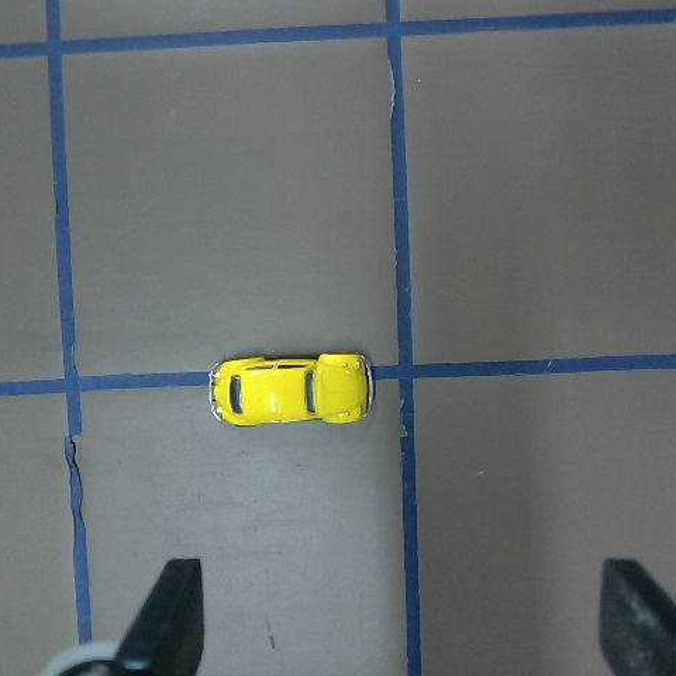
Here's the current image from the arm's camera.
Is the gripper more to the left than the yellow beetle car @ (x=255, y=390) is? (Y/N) N
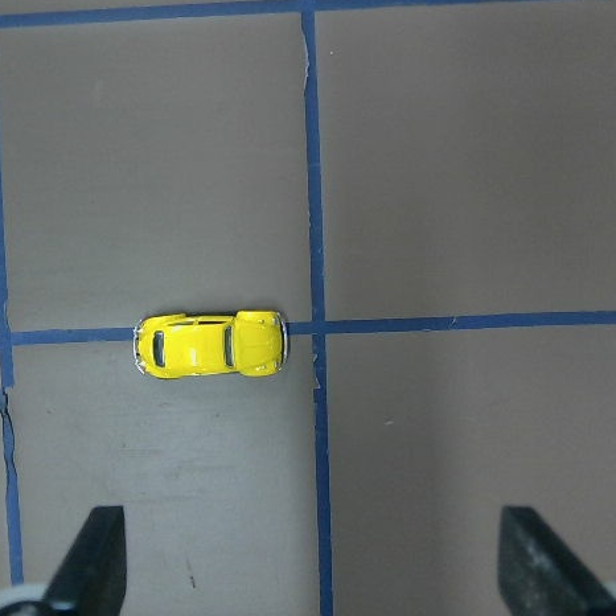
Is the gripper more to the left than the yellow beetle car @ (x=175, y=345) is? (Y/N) N
